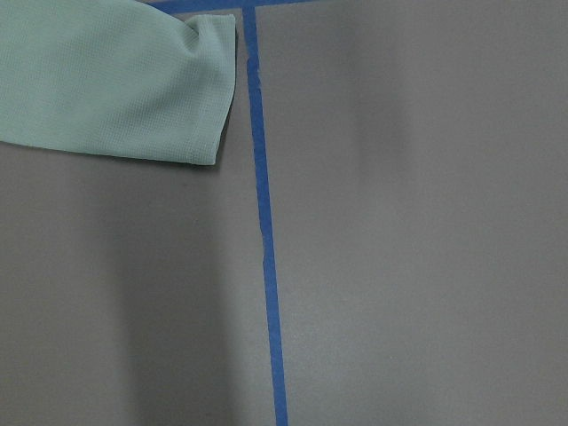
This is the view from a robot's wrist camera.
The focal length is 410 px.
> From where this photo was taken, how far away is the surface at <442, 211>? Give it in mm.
333
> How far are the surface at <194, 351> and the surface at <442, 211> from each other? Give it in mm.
234
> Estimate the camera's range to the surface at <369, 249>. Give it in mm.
336
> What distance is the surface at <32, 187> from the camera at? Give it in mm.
334
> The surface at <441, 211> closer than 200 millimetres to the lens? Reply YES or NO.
NO
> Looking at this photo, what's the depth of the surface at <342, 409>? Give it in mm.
342
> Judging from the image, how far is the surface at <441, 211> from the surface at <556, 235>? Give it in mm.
95
